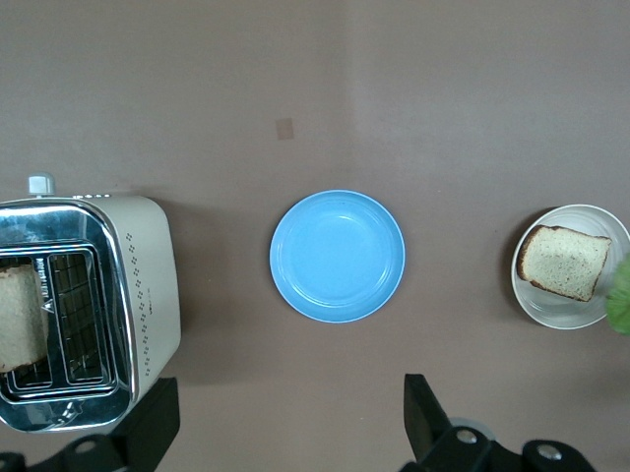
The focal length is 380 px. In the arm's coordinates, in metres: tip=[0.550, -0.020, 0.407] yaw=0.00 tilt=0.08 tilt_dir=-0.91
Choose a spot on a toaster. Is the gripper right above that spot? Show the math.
Toaster: at (142, 296)
Where the gripper would land: (297, 241)
Gap right in the image ≈ -0.177 m
Gap up in the image ≈ -0.036 m
Image right, in the arm's axes = (cos(yaw), sin(yaw)) = (cos(0.00), sin(0.00)) = (1.000, 0.000)
Image up, in the arm's axes = (-sin(yaw), cos(yaw)) = (0.000, 1.000)
Move = gap right × image right + gap up × image up = -0.177 × (1.000, 0.000) + (-0.036) × (0.000, 1.000) = (-0.177, -0.036) m
New position = tip + move = (0.550, -0.020) + (-0.177, -0.036) = (0.373, -0.056) m
Distance to move = √((-0.177)² + (-0.036)²) = 0.181 m
Lined up (within 0.02 m)? 0.181 ≥ 0.02, so no
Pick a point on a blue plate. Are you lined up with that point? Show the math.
Blue plate: at (338, 256)
Where the gripper would land: (297, 241)
Gap right in the image ≈ 0.059 m
Gap up in the image ≈ -0.025 m
Image right, in the arm's axes = (cos(yaw), sin(yaw)) = (cos(0.00), sin(0.00)) = (1.000, 0.000)
Image up, in the arm's axes = (-sin(yaw), cos(yaw)) = (0.000, 1.000)
Move = gap right × image right + gap up × image up = 0.059 × (1.000, 0.000) + (-0.025) × (0.000, 1.000) = (0.059, -0.025) m
New position = tip + move = (0.550, -0.020) + (0.059, -0.025) = (0.609, -0.045) m
Distance to move = √(0.059² + (-0.025)²) = 0.064 m
Lined up (within 0.02 m)? 0.064 ≥ 0.02, so no
